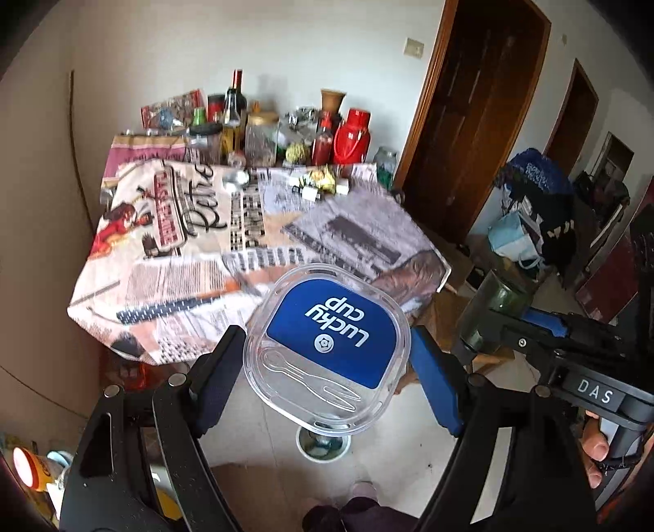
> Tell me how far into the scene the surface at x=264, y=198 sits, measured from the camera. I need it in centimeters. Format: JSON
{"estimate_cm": 56.0}
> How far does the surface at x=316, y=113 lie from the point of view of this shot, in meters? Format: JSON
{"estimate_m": 0.854}
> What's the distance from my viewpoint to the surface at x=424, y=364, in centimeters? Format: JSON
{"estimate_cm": 8.9}
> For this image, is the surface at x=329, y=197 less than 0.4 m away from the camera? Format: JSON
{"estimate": false}
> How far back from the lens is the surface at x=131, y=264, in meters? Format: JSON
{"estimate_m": 0.362}
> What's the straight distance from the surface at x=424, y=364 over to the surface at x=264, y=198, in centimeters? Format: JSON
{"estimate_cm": 54.1}
